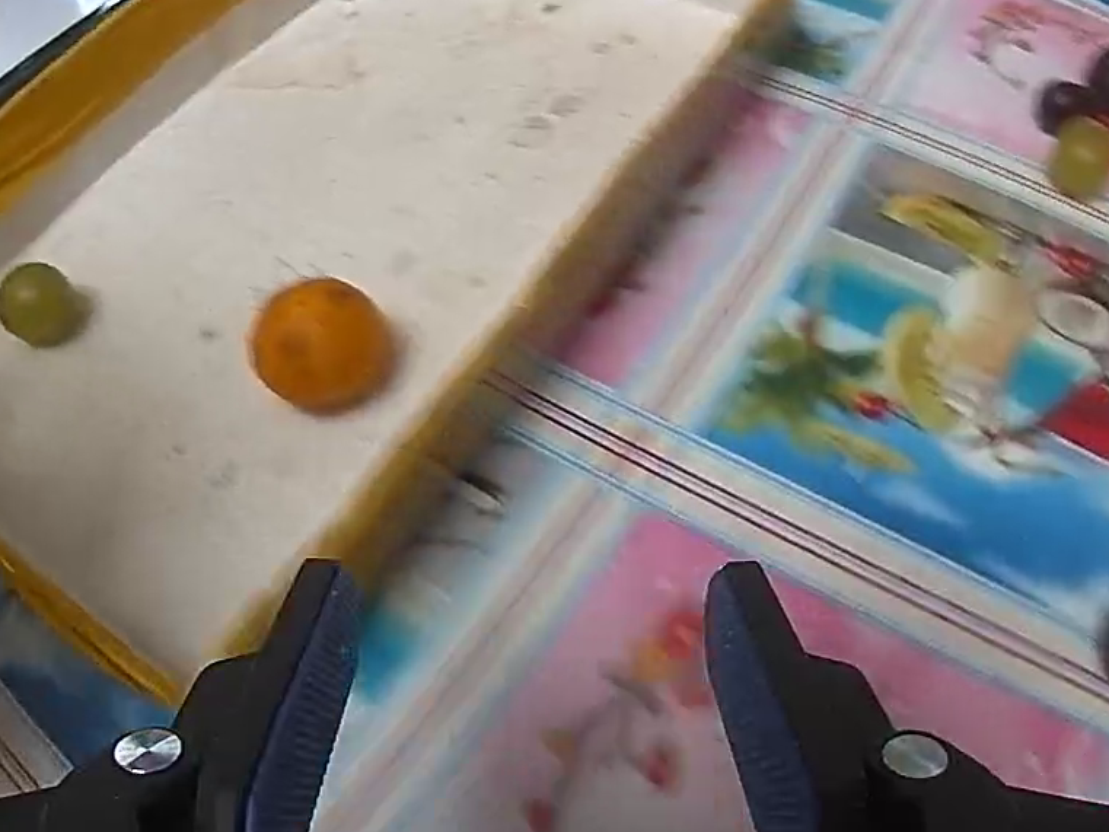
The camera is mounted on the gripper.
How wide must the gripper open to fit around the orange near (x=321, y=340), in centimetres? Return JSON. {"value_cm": 3.4}
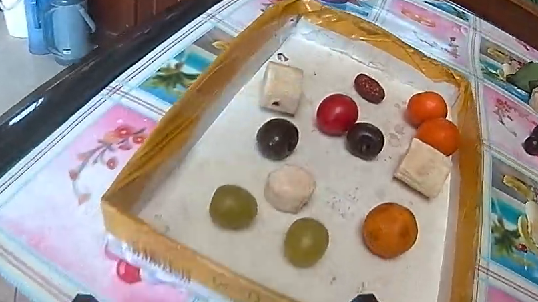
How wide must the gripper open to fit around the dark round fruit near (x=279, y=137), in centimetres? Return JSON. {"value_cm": 2.9}
